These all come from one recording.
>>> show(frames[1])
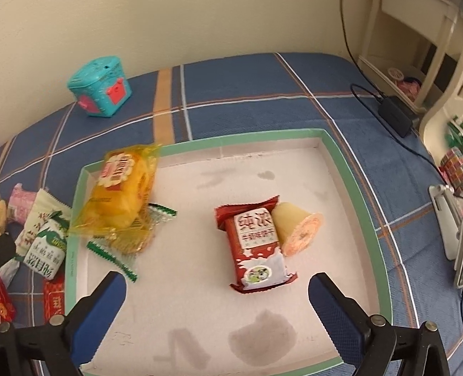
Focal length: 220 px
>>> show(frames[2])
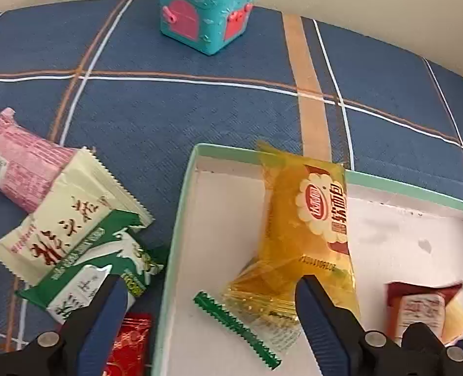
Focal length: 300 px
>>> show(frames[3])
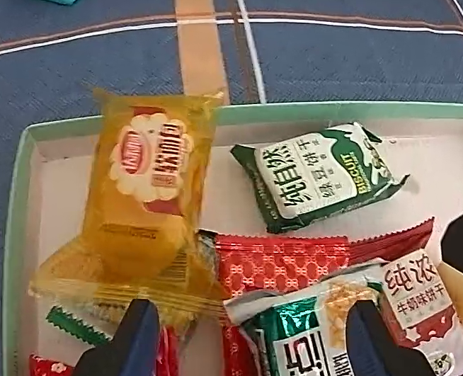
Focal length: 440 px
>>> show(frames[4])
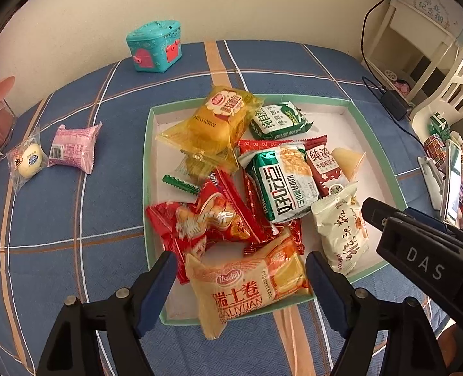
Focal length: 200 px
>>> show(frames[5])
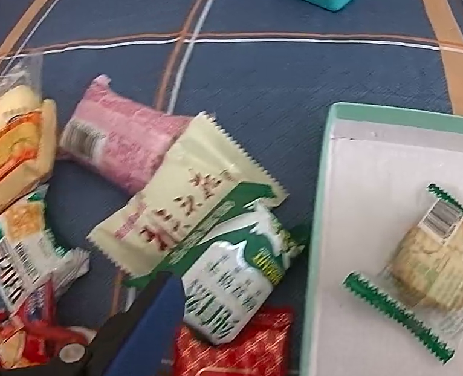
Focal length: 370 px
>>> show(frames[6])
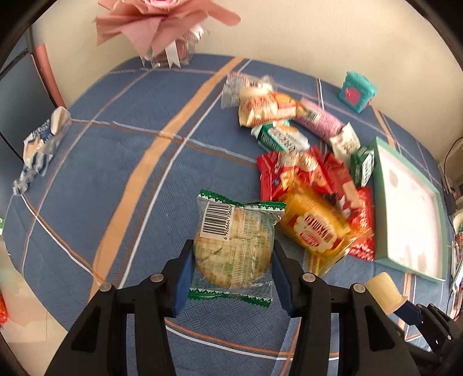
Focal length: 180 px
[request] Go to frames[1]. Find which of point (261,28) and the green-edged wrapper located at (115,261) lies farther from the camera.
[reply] Point (261,28), I'd say.
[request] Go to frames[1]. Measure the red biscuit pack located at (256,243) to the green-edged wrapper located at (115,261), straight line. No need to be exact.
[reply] Approximately 5 in.
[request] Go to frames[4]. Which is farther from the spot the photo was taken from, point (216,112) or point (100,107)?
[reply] Point (100,107) is more distant.
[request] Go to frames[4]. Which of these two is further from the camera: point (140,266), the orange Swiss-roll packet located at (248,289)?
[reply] Point (140,266), I'd say.
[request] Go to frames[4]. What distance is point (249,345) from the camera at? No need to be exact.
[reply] About 6 in.
